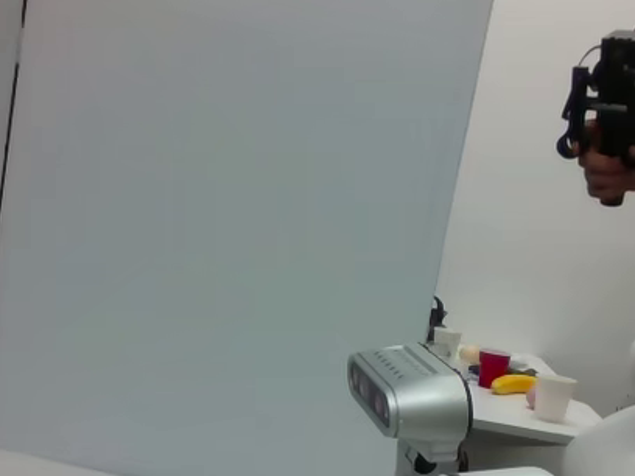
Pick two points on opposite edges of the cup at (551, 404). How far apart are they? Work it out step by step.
Actual span ~ 8.7 cm
Endpoints: (548, 421), (557, 377)
Apparent span = sqrt((557 - 548)**2 + (421 - 377)**2) = 45 px
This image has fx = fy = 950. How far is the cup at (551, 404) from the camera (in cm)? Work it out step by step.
Distance from the camera = focal length * actual span / apparent span = 950 * 8.7 / 45 = 183.7 cm
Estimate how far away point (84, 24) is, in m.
0.846
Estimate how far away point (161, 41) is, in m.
0.836
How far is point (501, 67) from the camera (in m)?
2.503
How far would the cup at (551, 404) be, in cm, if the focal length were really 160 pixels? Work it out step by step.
Distance from the camera = focal length * actual span / apparent span = 160 * 8.7 / 45 = 30.9 cm
